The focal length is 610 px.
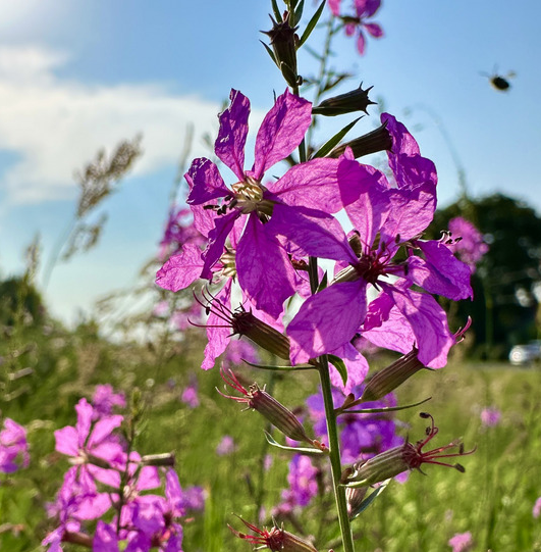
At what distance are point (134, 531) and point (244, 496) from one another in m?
2.80

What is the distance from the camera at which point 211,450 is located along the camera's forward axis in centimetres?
549

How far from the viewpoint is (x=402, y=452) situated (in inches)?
47.4

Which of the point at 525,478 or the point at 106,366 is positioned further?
the point at 106,366

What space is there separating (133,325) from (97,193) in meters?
1.27

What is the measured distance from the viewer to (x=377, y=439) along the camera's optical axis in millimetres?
2572

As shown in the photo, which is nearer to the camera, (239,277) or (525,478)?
(239,277)

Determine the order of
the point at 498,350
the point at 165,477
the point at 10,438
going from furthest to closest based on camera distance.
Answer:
the point at 498,350, the point at 10,438, the point at 165,477

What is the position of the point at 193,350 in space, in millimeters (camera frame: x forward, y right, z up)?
(5881, -754, -724)

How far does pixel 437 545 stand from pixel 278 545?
128 inches

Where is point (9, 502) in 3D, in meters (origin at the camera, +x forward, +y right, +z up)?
(3.65, -1.59, -1.38)

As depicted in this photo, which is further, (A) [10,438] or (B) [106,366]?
(B) [106,366]

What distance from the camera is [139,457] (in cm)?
194

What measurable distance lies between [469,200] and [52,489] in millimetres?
3262

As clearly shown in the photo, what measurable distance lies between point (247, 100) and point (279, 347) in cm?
50

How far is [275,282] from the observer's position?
1144mm

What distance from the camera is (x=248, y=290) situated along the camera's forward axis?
3.74 ft

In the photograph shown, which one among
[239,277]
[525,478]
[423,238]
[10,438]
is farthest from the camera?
[525,478]

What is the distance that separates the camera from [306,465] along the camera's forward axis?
280 cm

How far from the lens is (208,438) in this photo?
566 centimetres

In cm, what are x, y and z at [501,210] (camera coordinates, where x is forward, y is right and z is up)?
(4202, 1586, 446)

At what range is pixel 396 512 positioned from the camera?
170 inches

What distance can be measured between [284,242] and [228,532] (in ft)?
10.7
